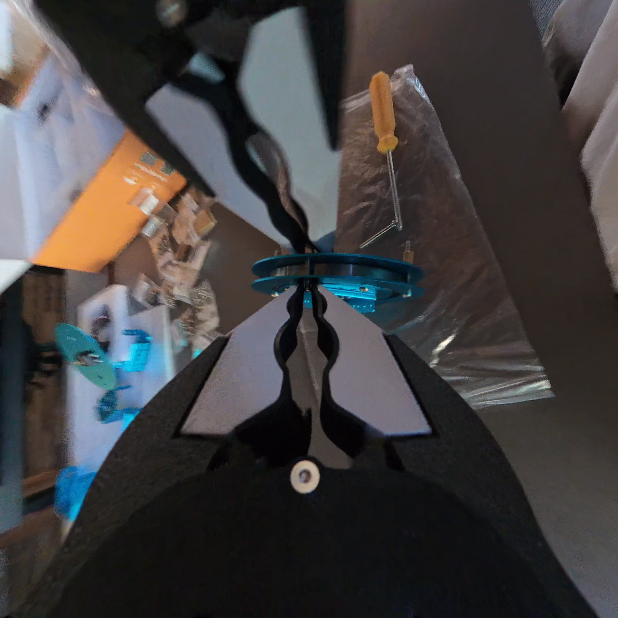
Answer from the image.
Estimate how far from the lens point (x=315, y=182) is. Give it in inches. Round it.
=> 4
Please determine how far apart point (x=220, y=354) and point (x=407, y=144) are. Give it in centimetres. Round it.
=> 25
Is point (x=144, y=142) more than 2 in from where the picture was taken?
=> Yes
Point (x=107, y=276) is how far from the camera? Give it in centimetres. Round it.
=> 45
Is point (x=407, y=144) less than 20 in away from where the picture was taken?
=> Yes
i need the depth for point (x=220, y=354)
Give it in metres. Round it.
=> 0.09
